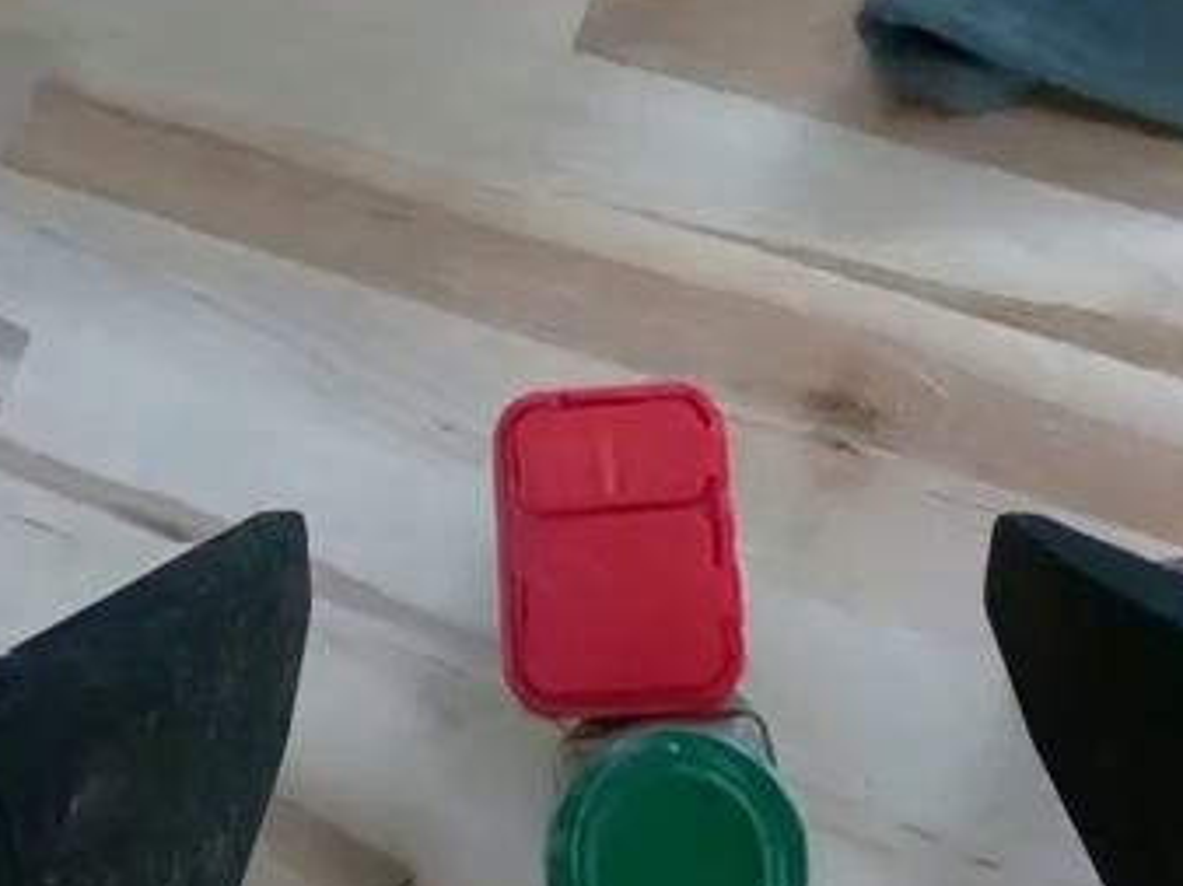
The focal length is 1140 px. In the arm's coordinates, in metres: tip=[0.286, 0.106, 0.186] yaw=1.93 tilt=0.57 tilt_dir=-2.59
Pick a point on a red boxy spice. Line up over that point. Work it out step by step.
Red boxy spice: pixel (614, 544)
Spot straight below the gripper: (678, 581)
Error right in the image ≈ -0.012 m
Error up in the image ≈ 0.008 m
Image right, in the arm's axes = (cos(yaw), sin(yaw)) = (cos(1.93), sin(1.93)) = (-0.352, 0.936)
Image up, in the arm's axes = (-sin(yaw), cos(yaw)) = (-0.936, -0.352)
Move = error right × image right + error up × image up = -0.012 × (-0.352, 0.936) + 0.008 × (-0.936, -0.352) = (-0.003, -0.014) m
Target = tip + move = (0.286, 0.106) + (-0.003, -0.014) = (0.283, 0.092) m
Distance to move = √((-0.003)² + (-0.014)²) = 0.014 m
Lined up to begin with (within 0.02 m)? 0.014 < 0.02, so yes
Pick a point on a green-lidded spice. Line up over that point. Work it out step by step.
Green-lidded spice: pixel (673, 852)
Spot straight below the gripper: (678, 581)
Error right in the image ≈ -0.001 m
Error up in the image ≈ -0.045 m
Image right, in the arm's axes = (cos(yaw), sin(yaw)) = (cos(1.93), sin(1.93)) = (-0.352, 0.936)
Image up, in the arm's axes = (-sin(yaw), cos(yaw)) = (-0.936, -0.352)
Move = error right × image right + error up × image up = -0.001 × (-0.352, 0.936) + (-0.045) × (-0.936, -0.352) = (0.042, 0.015) m
Target = tip + move = (0.286, 0.106) + (0.042, 0.015) = (0.328, 0.121) m
Distance to move = √(0.042² + 0.015²) = 0.045 m
Lined up to begin with (within 0.02 m)? 0.045 ≥ 0.02, so no
